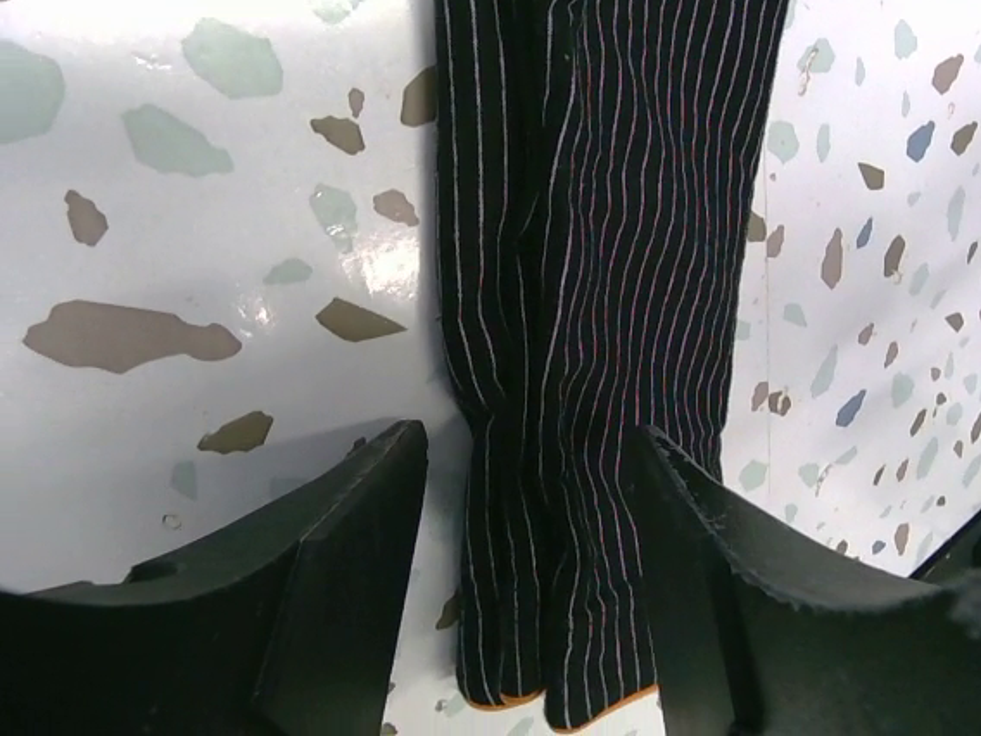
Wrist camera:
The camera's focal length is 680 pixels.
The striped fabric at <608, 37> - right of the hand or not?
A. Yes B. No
A.
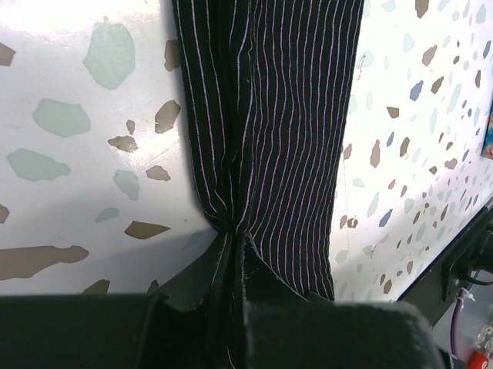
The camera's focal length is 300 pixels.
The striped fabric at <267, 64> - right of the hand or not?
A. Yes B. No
A.
